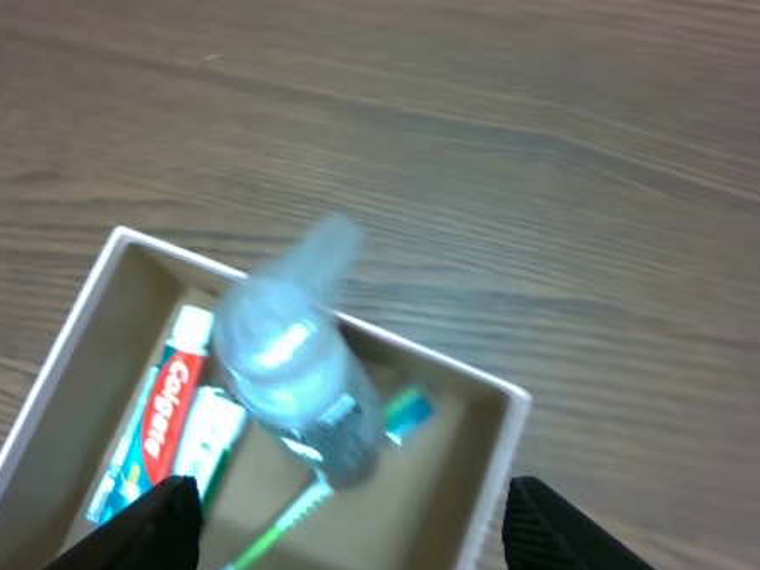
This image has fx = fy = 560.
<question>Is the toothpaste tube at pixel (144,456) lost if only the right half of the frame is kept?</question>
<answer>Yes.</answer>
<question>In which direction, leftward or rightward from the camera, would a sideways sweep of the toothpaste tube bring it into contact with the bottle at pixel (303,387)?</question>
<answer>Rightward.</answer>
